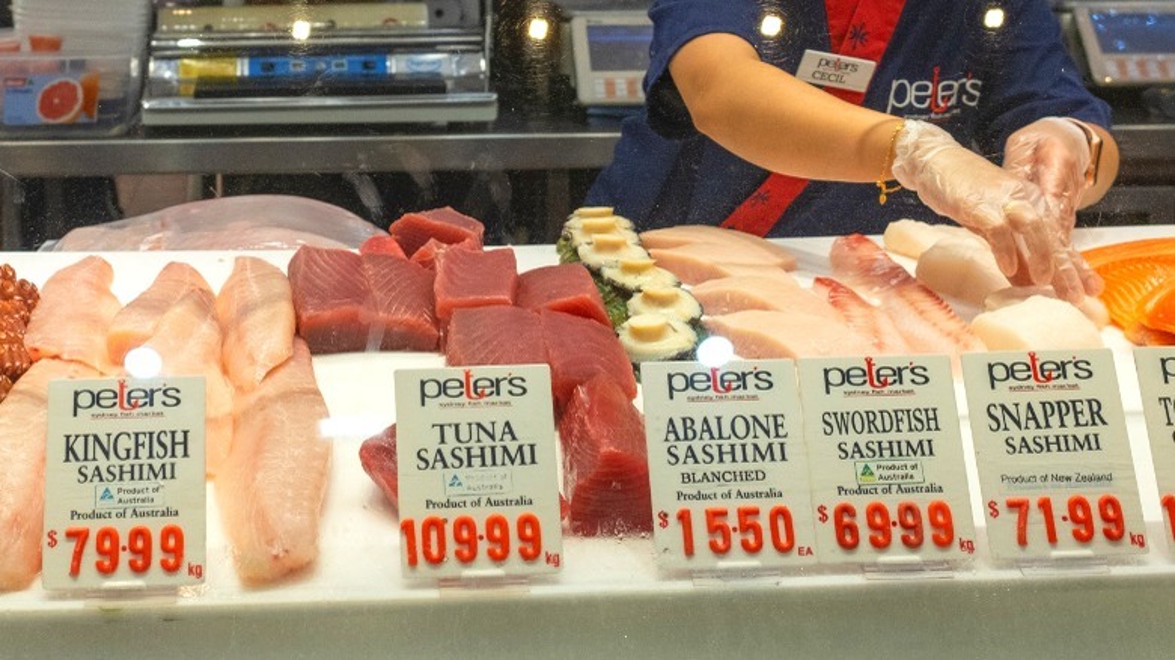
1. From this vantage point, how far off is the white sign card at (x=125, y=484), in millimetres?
1125 mm
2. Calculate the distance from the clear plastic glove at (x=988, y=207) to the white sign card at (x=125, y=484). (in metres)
0.71 m
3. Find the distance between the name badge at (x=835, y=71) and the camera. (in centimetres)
152 cm
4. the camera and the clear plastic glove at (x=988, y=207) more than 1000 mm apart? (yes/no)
yes
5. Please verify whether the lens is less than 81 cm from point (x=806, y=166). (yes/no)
no
